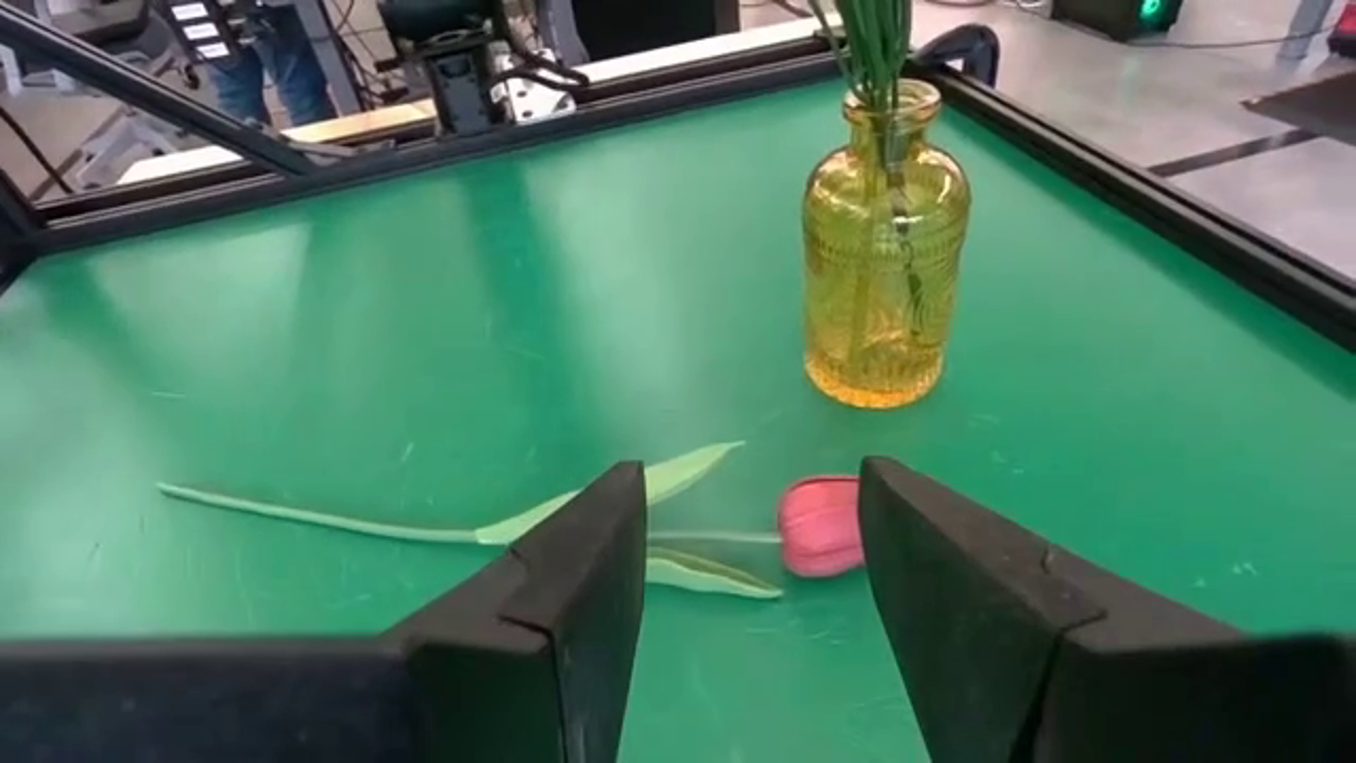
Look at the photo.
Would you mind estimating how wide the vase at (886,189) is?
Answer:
Somewhere near 5.7 cm.
